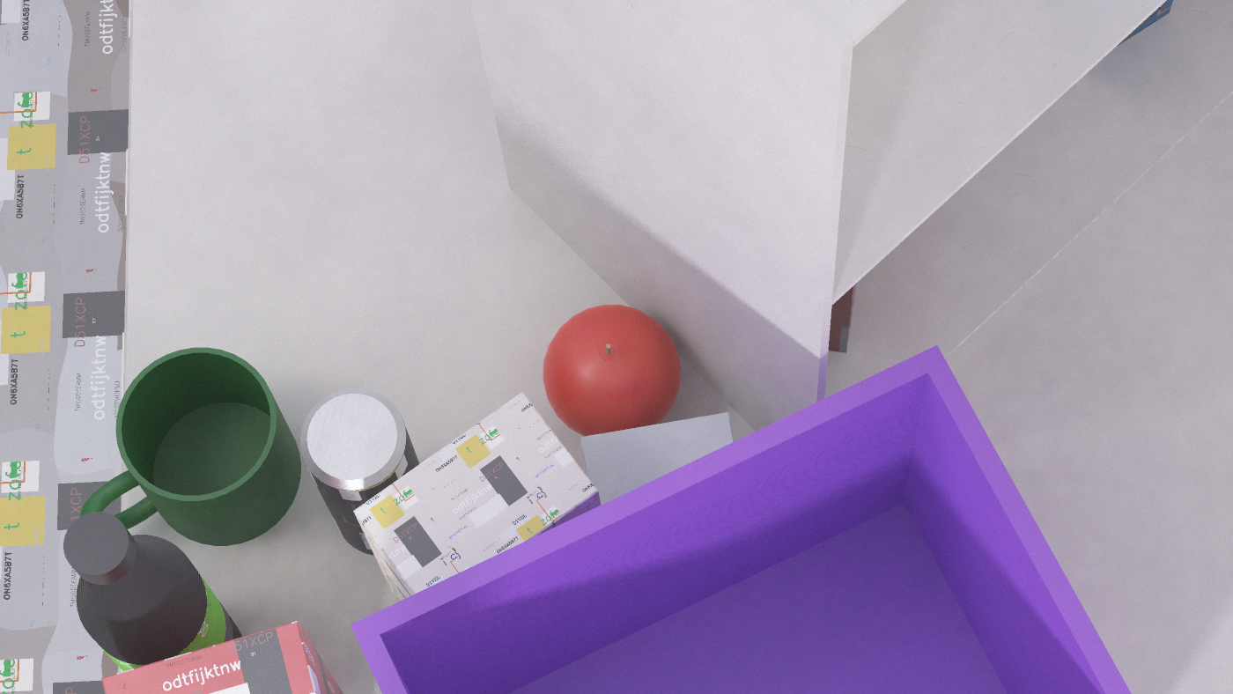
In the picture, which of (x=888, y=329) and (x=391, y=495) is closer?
(x=391, y=495)

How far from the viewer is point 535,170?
4.976ft

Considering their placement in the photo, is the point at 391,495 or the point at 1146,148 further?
the point at 1146,148

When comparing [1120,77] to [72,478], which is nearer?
[1120,77]

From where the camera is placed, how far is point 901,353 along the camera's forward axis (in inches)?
60.88

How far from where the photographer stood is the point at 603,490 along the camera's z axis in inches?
57.30

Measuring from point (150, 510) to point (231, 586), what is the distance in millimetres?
60

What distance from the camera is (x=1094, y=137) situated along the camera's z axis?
1.583 meters

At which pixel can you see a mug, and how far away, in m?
[203,449], 1.547 m

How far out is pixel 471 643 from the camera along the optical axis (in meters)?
1.373

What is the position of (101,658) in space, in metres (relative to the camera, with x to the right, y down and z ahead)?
(-0.395, 0.239, 2.178)

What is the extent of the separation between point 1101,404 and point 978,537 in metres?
0.193

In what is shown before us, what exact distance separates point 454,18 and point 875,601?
41.7 centimetres

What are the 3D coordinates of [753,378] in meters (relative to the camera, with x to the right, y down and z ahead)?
(0.070, 0.016, 1.461)

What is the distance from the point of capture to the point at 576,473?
54.21 inches

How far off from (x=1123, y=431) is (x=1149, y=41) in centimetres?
23.0

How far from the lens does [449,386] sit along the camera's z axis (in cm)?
155.7

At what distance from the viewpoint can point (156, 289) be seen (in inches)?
62.35
